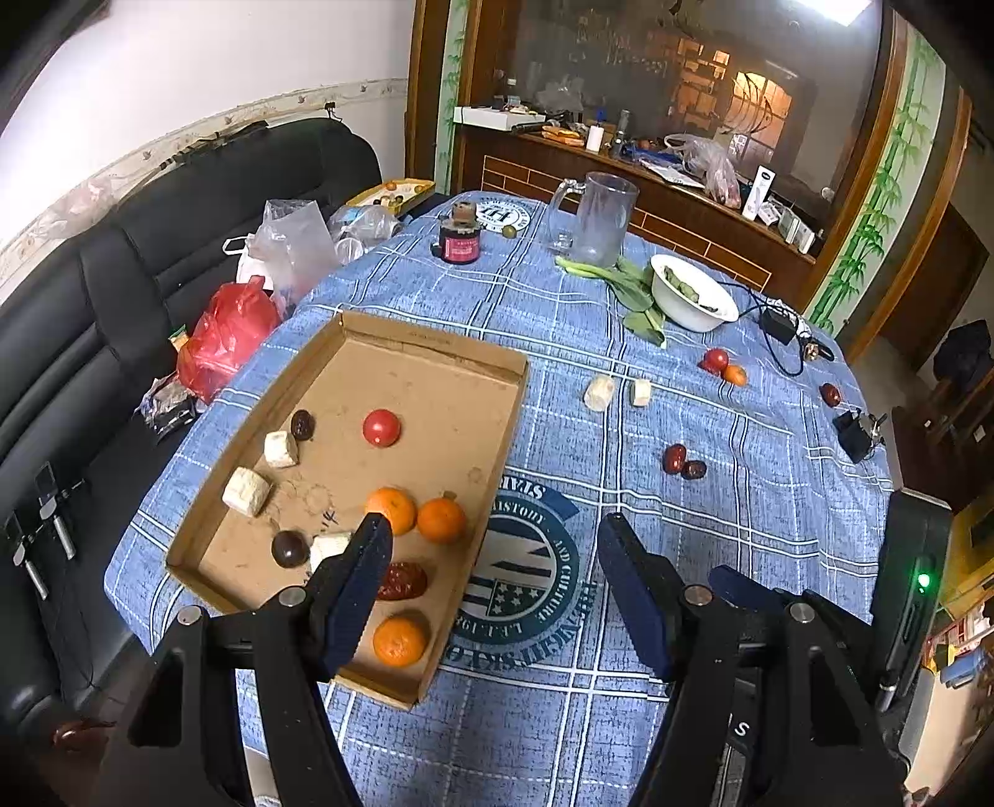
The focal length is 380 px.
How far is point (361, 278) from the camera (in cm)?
45.0
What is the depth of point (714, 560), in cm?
28.1
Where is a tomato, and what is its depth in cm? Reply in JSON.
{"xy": [381, 427], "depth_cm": 29.3}
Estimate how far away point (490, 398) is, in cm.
36.1
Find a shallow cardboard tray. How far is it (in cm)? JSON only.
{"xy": [435, 354], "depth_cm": 37.6}
